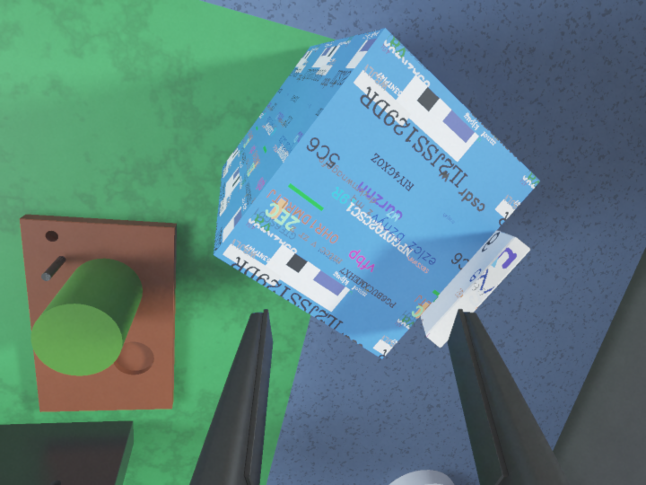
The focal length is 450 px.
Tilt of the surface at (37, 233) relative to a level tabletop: 0 deg
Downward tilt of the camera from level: 66 deg
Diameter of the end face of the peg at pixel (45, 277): 0.6 centimetres
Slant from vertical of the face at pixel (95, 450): 0 deg
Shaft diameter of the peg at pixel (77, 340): 5.0 centimetres
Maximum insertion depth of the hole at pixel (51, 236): 0.8 centimetres
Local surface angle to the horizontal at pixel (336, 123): 0 deg
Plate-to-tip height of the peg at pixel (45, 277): 2.9 centimetres
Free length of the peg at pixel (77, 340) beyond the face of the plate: 6.7 centimetres
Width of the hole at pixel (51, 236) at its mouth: 0.8 centimetres
